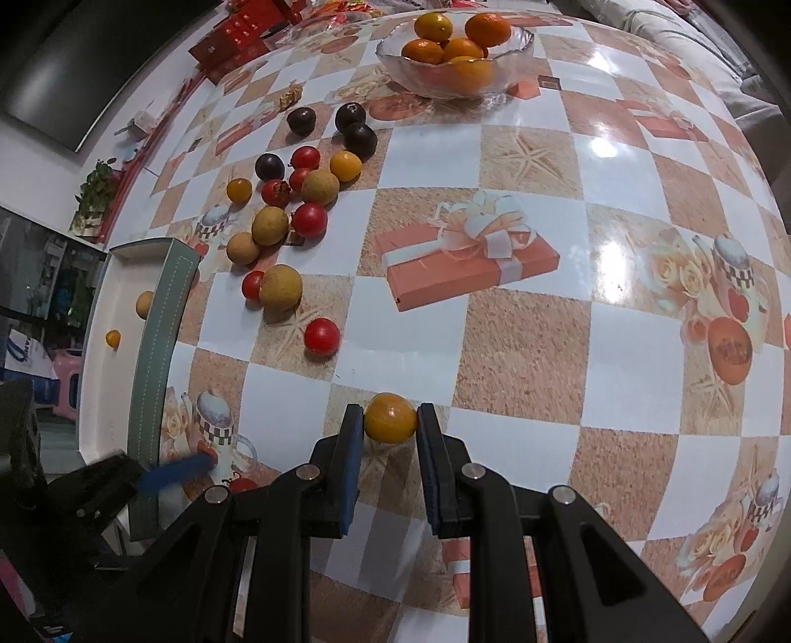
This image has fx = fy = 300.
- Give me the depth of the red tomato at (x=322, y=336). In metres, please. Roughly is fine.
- 0.16 metres
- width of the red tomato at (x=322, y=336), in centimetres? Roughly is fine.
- 2 centimetres
